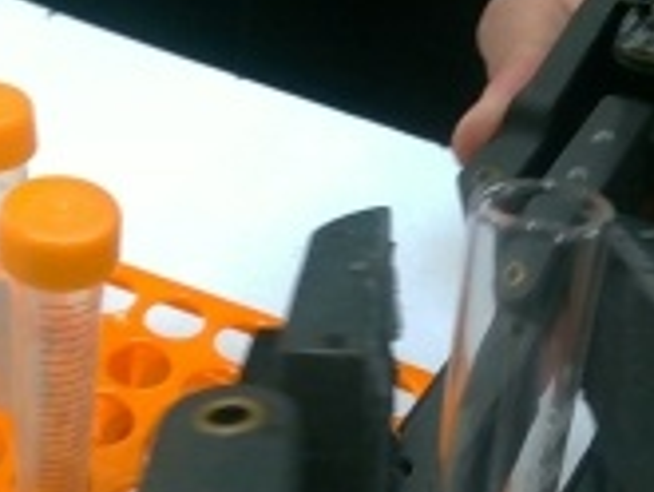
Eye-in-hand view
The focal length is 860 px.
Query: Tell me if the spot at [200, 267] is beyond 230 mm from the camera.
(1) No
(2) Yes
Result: 2
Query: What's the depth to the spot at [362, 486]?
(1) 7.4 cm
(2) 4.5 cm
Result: 1
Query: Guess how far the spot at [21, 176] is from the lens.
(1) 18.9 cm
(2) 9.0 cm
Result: 1
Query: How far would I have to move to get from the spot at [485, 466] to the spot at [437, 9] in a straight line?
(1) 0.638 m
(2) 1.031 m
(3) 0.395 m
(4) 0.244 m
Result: 2
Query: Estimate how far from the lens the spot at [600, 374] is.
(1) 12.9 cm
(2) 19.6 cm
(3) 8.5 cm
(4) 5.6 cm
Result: 3
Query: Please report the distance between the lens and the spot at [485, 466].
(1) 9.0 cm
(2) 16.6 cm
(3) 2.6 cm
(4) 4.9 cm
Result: 1
